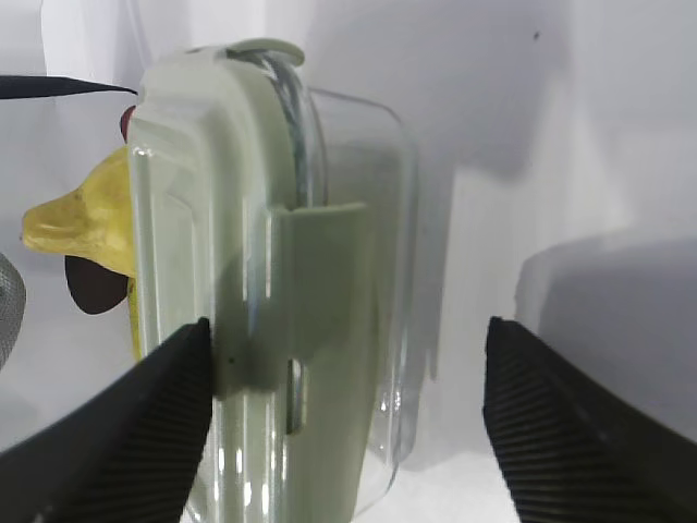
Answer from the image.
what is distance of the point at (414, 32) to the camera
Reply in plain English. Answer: Roughly 147 mm.
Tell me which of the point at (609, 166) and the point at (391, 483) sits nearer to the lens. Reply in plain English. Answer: The point at (609, 166) is closest.
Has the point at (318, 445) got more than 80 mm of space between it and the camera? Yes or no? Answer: Yes.
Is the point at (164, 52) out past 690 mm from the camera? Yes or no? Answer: No.
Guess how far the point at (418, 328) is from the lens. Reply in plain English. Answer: It's about 165 mm away.
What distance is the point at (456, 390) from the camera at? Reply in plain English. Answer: Roughly 154 mm from the viewpoint.
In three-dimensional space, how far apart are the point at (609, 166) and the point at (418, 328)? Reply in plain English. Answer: roughly 78 mm
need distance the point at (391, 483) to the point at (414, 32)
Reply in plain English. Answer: Just about 149 mm.
